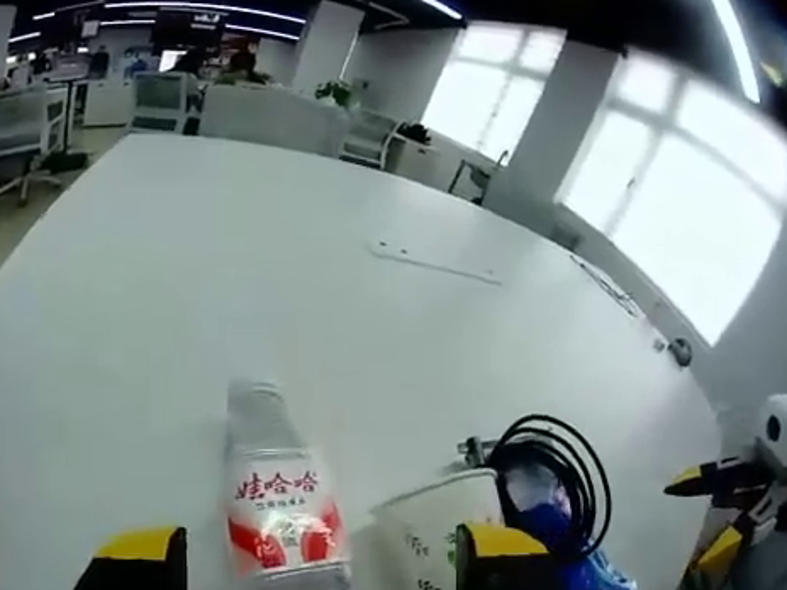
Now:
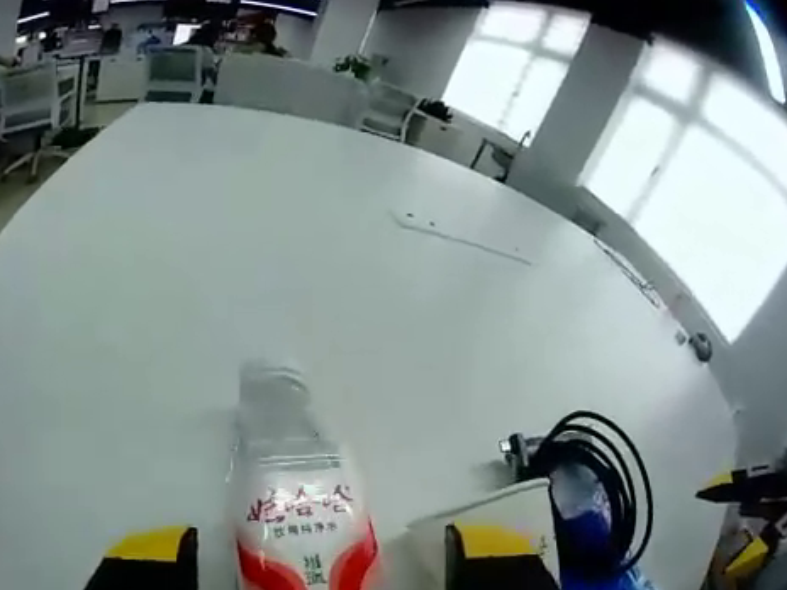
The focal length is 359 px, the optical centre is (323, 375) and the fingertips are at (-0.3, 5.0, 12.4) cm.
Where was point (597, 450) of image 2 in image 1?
[554, 449]
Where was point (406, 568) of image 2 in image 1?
[373, 551]
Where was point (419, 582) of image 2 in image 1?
[385, 561]
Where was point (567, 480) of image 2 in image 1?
[526, 478]
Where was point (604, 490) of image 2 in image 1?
[562, 486]
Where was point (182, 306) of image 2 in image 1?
[175, 331]
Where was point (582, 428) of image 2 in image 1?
[537, 430]
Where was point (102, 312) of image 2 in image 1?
[103, 337]
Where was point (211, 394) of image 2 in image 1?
[200, 408]
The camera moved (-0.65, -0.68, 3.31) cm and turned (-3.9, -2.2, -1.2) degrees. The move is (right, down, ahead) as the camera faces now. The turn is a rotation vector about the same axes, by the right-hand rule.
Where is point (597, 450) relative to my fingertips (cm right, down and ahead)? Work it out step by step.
In image 1: (554, 449)
Lens distortion: too large to triangulate
Estimated depth ≈ 19.5 cm
Right of the camera ≈ 19.5 cm
Down from the camera ≈ 5.3 cm
From the fingertips = (right, down, depth) - fingertips = (19.5, 5.3, 19.5) - (-0.3, 5.0, 12.4) = (19.8, 0.3, 7.1) cm
Is that point where the fingertips would close? no
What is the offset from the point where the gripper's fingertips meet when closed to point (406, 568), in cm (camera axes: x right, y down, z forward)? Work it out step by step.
In image 1: (373, 551)
Lens distortion: too large to triangulate
Estimated depth ≈ 15.5 cm
Right of the camera ≈ 4.1 cm
Down from the camera ≈ 9.6 cm
From the fingertips = (right, down, depth) - fingertips = (4.1, 9.6, 15.5) - (-0.3, 5.0, 12.4) = (4.4, 4.6, 3.1) cm
Is that point where the fingertips would close? no
